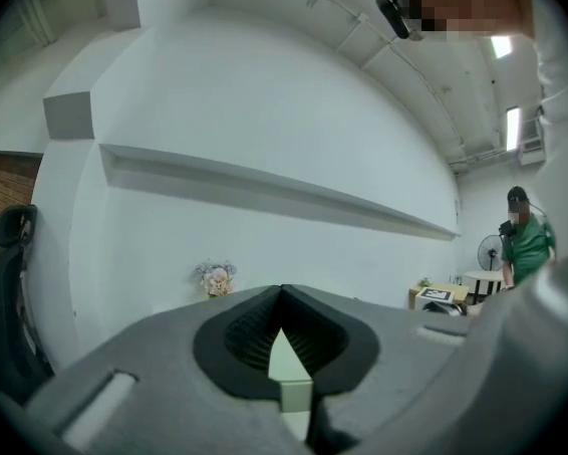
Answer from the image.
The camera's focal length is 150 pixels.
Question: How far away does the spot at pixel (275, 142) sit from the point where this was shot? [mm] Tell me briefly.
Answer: Estimated at 646 mm.

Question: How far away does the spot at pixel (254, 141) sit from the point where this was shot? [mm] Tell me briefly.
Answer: Estimated at 606 mm.

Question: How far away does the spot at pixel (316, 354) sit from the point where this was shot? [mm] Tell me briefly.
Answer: Estimated at 72 mm.

